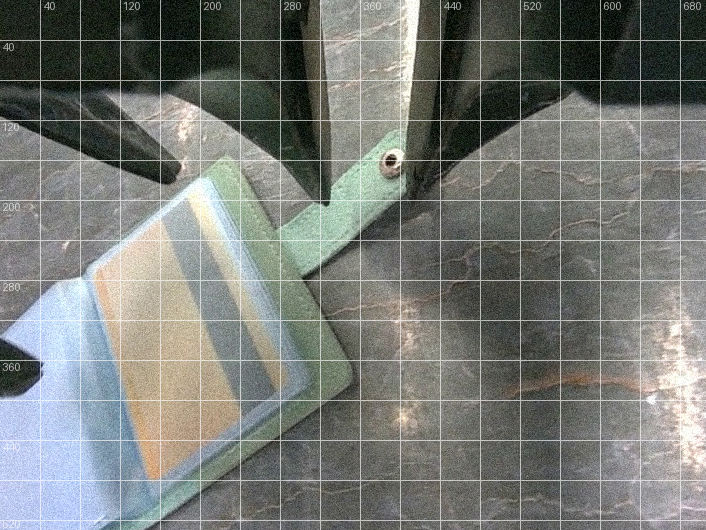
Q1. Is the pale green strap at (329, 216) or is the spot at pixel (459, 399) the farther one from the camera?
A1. The pale green strap at (329, 216) is more distant.

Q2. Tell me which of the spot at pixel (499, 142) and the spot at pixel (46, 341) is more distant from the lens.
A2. The farther one is the spot at pixel (46, 341).

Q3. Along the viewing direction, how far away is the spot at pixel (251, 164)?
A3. 0.195 meters.

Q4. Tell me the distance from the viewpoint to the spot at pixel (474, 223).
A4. I'd say 0.150 meters.

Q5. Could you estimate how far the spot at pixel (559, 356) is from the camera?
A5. 0.127 meters, roughly.

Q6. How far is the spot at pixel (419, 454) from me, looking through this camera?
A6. The spot at pixel (419, 454) sits about 0.132 meters away.

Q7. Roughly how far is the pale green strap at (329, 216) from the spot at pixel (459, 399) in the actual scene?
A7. ~0.073 meters

